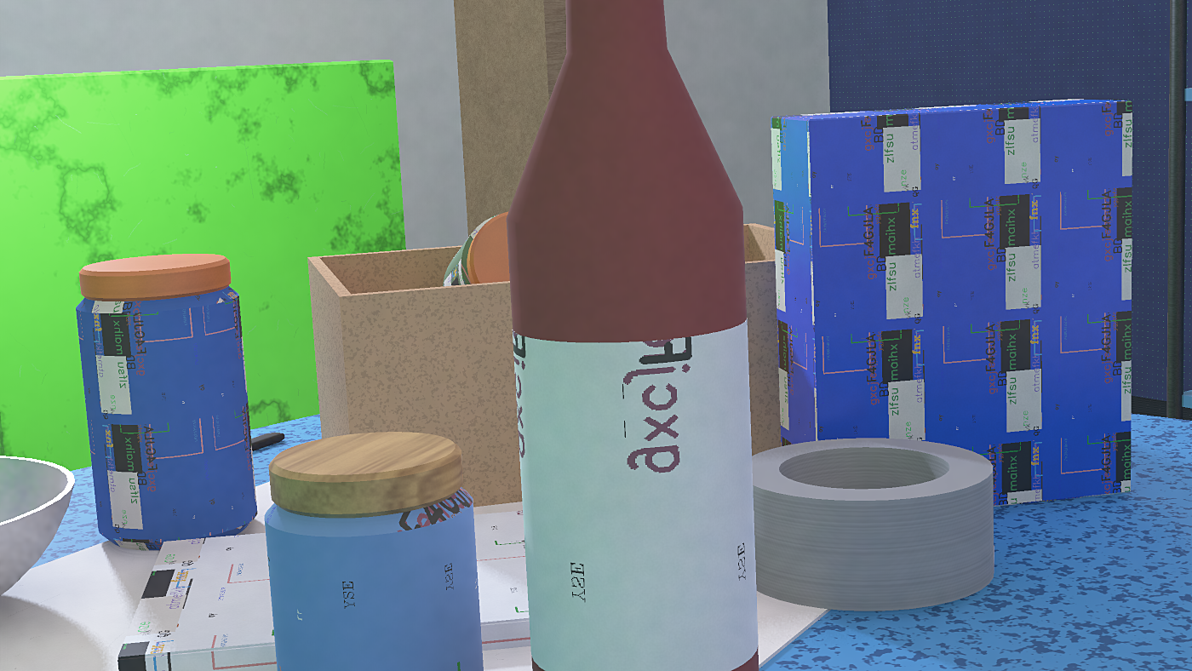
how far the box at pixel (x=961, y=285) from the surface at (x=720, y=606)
34.8 cm
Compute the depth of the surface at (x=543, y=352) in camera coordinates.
51.3 cm
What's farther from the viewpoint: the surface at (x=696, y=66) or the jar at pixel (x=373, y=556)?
the surface at (x=696, y=66)
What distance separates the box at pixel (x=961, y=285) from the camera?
82.2 cm
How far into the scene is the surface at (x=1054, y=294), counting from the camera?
83.2 cm
